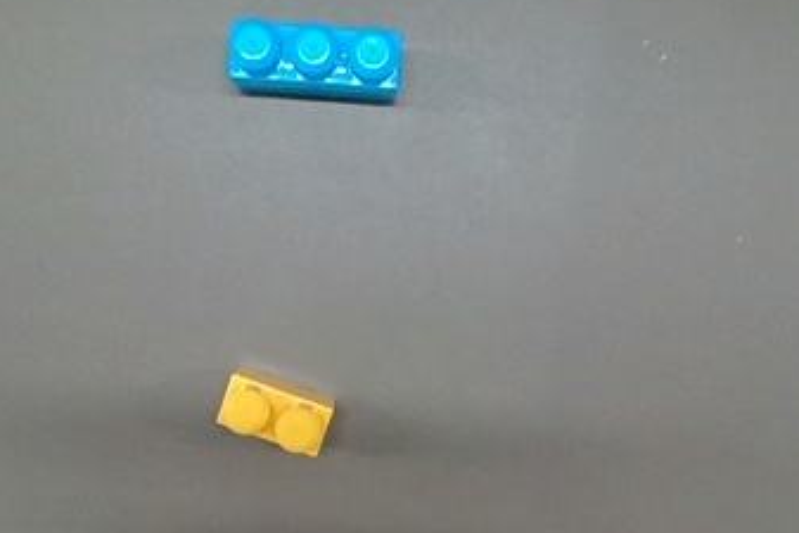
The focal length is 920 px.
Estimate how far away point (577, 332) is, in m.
0.572
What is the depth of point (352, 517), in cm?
58.5
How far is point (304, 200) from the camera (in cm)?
55.5
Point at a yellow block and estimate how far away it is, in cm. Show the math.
Position in the image: (271, 411)
Opposite edges: (224, 396), (325, 429)
Apparent span = √((325 - 224)² + (429 - 396)²) = 106 px
True span ≈ 6.1 cm
Distance from the camera = focal length × true span / apparent span = 920 × 6.1 / 106 = 52.9 cm
